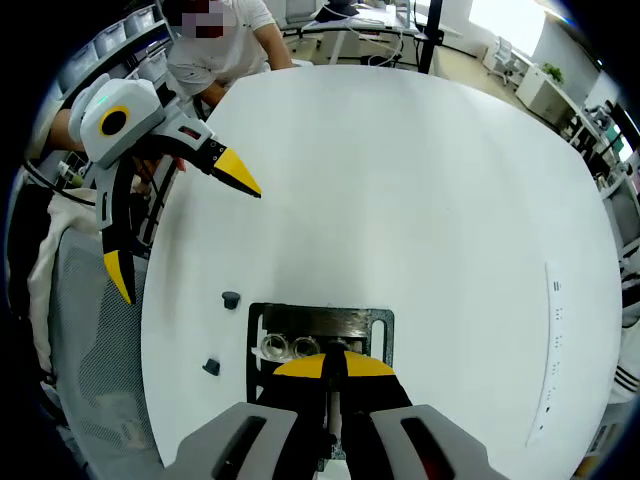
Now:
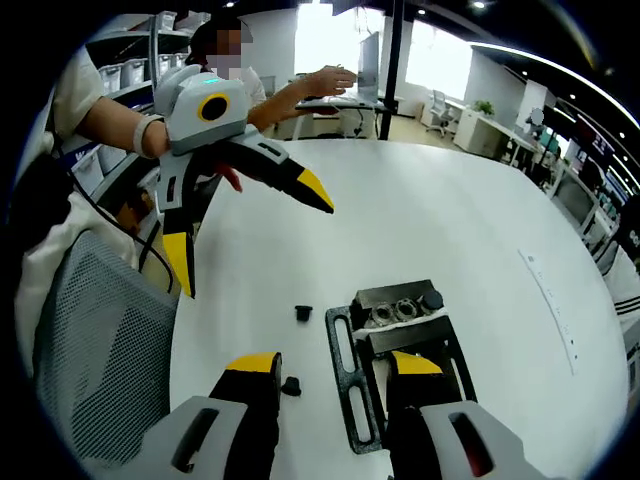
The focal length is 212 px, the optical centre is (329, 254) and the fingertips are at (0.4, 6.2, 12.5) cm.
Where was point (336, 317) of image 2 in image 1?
[259, 313]
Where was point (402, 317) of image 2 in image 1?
[296, 354]
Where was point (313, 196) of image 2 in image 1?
[236, 182]
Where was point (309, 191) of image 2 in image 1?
[230, 177]
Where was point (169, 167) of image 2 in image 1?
[102, 182]
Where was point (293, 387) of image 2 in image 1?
[213, 368]
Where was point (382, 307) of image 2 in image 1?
[277, 338]
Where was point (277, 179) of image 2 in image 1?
[201, 164]
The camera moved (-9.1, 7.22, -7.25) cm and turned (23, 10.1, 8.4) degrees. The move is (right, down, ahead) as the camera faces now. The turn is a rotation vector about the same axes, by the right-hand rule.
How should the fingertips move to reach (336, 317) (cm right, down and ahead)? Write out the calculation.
In image 1: (259, 313)
Lens distortion: small
With the camera's turn undone = (259, 313) rotated by (-23, -10.1, -8.4) degrees = (210, 452)
Disparity in y = 452 - 317 = 135 px
Pixels from centre = 452 - 254 = 198 px
Depth = (focal length * move down - pixels from centre * move ahead) / disparity = (212 * 7.22 - 198 * (-7.25)) / 135 = (1530.64 - (-1435.5)) / 135 = 2966.14 / 135 = 22.0 cm
Right of the camera ~ 0.7 cm
Down from the camera ~ 6.8 cm
Offset = (right, down, depth) - fingertips = (0.7, 6.8, 22.0) - (0.4, 6.2, 12.5) = (0.3, 0.6, 9.5) cm
Between the fingers? no
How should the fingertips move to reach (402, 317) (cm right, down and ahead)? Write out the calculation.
In image 1: (296, 354)
Lens distortion: small
With the camera's turn undone = (296, 354) rotated by (-23, -10.1, -8.4) degrees = (265, 511)
Disparity in y = 511 - 317 = 194 px
Pixels from centre = 511 - 254 = 257 px
Depth = (focal length * move down - pixels from centre * move ahead) / disparity = (212 * 7.22 - 257 * (-7.25)) / 194 = (1530.64 - (-1863.25)) / 194 = 3393.89 / 194 = 17.5 cm
Right of the camera ~ 6.5 cm
Down from the camera ~ 5.6 cm
Offset = (right, down, depth) - fingertips = (6.5, 5.6, 17.5) - (0.4, 6.2, 12.5) = (6.1, -0.6, 5.0) cm
Between the fingers? no
